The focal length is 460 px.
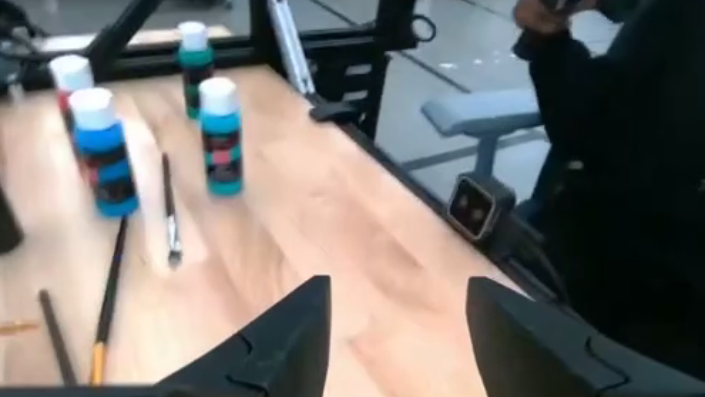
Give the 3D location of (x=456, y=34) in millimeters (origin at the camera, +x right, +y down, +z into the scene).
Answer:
(883, -1384, 3954)

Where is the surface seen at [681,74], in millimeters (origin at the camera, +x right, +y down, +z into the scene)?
(352, -132, 490)

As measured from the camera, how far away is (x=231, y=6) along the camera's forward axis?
3779mm

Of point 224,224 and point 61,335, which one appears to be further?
point 224,224

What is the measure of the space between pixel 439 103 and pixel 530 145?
184.6 centimetres

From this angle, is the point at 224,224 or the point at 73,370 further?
the point at 224,224

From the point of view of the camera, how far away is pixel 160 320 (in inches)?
11.90

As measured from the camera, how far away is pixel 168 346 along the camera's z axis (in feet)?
0.944

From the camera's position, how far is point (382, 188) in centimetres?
45.8

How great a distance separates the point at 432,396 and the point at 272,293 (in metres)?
0.131

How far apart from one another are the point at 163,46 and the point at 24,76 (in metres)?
0.170

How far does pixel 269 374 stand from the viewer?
0.203ft

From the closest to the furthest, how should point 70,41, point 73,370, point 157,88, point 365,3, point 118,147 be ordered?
point 73,370
point 118,147
point 157,88
point 70,41
point 365,3

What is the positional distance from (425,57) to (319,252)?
326.6 cm

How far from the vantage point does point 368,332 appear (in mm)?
313

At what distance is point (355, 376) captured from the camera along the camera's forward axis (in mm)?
284

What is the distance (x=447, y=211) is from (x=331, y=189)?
4.46 inches

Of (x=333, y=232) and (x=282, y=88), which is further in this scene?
(x=282, y=88)

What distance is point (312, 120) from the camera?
0.560 meters

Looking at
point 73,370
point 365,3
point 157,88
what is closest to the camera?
point 73,370

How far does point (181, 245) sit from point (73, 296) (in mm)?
81

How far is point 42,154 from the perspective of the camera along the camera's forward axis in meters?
0.444

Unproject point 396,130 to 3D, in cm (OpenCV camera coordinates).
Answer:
(23.1, -35.3, 242.5)
